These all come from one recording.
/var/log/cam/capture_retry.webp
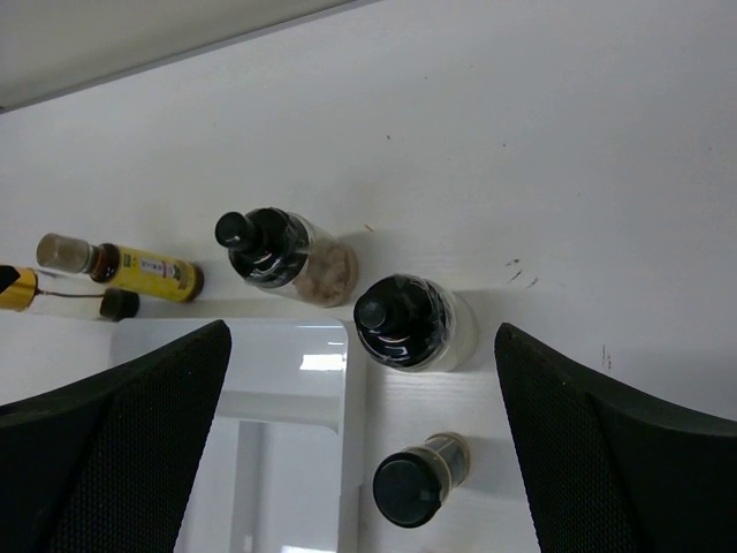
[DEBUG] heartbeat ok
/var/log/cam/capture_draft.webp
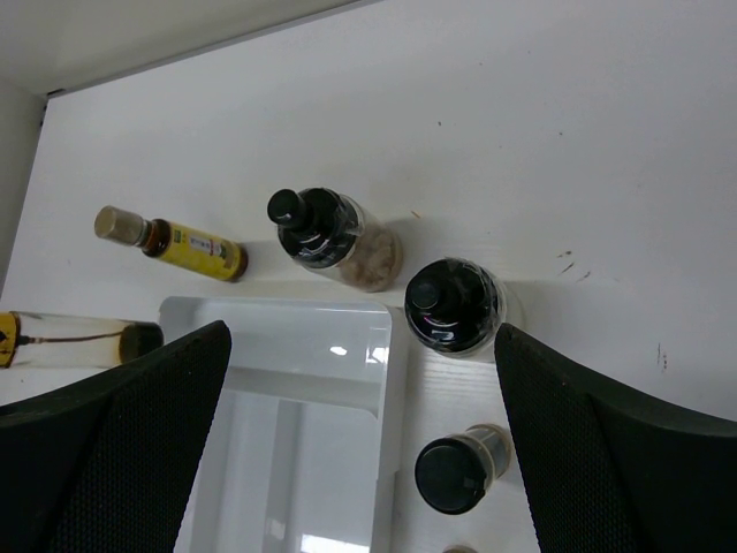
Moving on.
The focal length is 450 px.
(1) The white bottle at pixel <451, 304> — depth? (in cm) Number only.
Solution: 24.6
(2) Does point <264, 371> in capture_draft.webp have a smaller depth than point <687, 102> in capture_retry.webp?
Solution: nope
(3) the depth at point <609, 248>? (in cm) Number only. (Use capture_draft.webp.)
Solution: 33.8
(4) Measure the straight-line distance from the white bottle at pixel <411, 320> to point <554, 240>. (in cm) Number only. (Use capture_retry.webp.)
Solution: 16.3
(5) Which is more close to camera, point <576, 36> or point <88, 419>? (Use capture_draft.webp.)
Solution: point <88, 419>
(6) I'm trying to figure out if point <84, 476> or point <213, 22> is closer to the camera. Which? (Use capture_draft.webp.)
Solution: point <84, 476>
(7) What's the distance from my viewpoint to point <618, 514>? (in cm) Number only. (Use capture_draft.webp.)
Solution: 7.2
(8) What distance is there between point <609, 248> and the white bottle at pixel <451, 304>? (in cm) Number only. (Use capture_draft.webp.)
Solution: 16.6
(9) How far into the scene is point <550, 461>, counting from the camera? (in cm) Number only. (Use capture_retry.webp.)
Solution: 10.0
